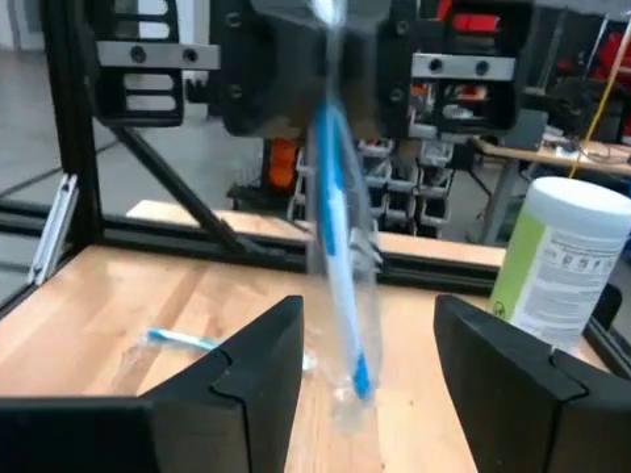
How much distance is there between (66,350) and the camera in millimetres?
447

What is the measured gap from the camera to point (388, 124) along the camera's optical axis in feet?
0.553

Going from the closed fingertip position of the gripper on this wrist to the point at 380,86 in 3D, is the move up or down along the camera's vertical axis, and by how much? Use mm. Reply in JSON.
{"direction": "up", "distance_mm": 77}

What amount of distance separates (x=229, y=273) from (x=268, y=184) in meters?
2.133

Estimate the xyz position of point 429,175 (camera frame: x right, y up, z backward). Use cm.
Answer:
(60.1, 32.2, -223.3)

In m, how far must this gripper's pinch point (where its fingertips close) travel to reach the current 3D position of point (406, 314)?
0.485

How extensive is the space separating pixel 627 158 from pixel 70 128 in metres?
2.515

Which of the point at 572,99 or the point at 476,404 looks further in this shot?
the point at 572,99

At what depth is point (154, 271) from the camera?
59.8cm

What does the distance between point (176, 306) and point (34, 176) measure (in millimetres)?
2899

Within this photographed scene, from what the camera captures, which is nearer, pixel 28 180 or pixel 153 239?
pixel 153 239

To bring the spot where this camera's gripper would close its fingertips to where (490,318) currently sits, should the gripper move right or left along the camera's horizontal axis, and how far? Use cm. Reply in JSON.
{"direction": "right", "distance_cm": 2.4}

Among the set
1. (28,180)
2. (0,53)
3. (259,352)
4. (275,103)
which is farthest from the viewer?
(0,53)

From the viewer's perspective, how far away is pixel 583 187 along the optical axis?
469 millimetres

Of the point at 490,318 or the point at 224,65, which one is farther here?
the point at 224,65

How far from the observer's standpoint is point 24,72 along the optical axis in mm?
5214

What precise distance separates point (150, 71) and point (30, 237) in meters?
0.581

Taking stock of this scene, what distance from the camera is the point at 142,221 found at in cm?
67.6

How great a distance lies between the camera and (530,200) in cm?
46.0

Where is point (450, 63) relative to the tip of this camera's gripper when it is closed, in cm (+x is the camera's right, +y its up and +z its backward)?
(4.3, 9.2, -6.8)

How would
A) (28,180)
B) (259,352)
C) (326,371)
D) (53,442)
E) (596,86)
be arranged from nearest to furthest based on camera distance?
(53,442) < (259,352) < (326,371) < (596,86) < (28,180)

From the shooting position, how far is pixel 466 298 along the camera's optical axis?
2.056 feet

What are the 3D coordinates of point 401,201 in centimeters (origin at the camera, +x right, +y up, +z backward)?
(46.4, 18.7, -228.0)

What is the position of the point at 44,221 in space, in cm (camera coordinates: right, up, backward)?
(-40.9, 2.3, -65.0)

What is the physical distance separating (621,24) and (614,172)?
3238 mm

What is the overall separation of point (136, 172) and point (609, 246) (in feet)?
10.833

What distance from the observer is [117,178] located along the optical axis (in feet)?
10.214
